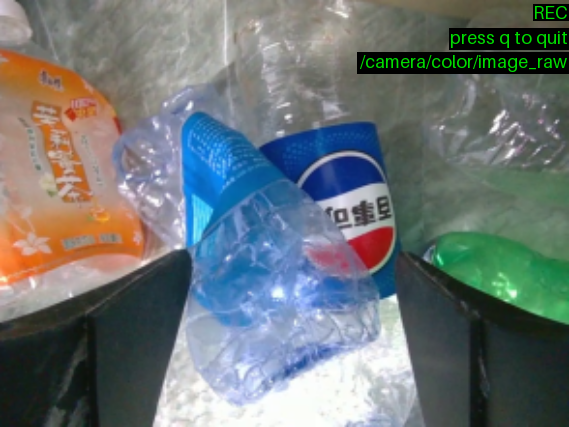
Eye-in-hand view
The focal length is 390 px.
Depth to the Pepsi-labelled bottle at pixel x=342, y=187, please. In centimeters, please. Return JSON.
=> {"value_cm": 15.9}
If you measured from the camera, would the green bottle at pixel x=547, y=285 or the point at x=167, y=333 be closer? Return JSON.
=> {"value": "point at x=167, y=333"}
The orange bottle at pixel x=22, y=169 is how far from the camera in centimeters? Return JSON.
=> {"value_cm": 21.7}
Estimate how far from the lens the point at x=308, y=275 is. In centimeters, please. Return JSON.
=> {"value_cm": 11.6}
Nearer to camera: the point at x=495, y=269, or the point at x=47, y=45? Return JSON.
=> {"value": "point at x=495, y=269"}
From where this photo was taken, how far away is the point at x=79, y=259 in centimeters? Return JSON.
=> {"value_cm": 22.3}
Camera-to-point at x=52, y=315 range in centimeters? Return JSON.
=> {"value_cm": 8.8}
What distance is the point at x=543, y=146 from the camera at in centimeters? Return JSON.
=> {"value_cm": 12.3}
